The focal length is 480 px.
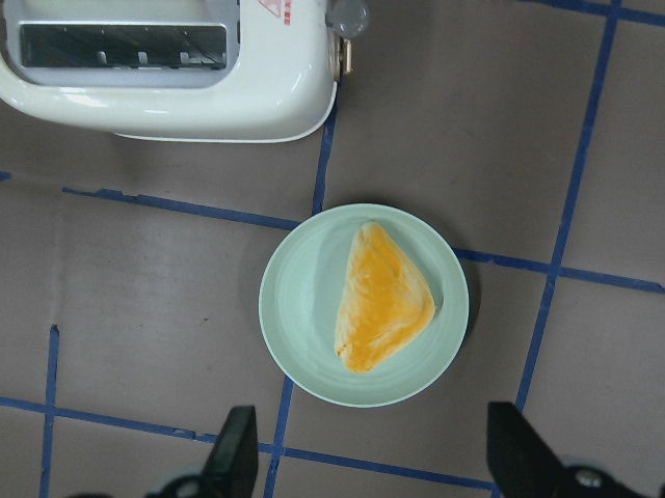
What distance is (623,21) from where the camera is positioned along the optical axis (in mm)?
428

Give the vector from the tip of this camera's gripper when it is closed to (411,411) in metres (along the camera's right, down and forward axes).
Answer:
(0.064, 0.111, 0.334)

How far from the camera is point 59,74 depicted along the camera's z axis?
11.74 inches

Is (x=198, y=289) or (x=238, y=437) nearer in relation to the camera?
(x=238, y=437)

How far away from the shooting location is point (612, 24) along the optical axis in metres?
0.429

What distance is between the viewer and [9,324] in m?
0.489

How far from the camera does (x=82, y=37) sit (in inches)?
12.48

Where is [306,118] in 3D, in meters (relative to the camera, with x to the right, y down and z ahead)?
(-0.025, -0.096, 0.361)

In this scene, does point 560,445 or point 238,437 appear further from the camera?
point 560,445

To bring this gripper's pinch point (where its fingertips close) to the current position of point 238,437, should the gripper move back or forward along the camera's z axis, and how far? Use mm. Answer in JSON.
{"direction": "back", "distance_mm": 34}

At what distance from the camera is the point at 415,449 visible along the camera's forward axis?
0.501 m

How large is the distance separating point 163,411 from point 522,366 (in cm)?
37.1

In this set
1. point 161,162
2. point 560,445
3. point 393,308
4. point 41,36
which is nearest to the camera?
point 41,36

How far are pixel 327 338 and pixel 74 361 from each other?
26.4 cm

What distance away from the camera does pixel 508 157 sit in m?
0.450

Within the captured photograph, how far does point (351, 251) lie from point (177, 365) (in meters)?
0.219

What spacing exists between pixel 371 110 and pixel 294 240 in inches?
5.54

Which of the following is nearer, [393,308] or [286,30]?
[286,30]

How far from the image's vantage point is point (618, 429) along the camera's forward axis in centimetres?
49.1

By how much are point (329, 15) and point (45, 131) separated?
1.045 ft

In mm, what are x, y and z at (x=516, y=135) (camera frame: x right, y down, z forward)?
(166, -103, 447)

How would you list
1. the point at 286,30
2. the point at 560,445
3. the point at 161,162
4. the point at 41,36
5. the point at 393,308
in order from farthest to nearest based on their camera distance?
the point at 560,445, the point at 161,162, the point at 393,308, the point at 41,36, the point at 286,30

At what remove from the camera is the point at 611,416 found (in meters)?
0.489

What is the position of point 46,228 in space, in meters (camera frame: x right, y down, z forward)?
(-0.288, -0.017, 0.472)

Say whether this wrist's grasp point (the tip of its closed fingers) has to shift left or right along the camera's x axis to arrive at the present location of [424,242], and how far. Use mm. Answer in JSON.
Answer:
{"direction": "right", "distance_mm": 69}

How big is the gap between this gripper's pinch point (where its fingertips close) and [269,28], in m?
0.233

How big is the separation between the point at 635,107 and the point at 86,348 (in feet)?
1.911
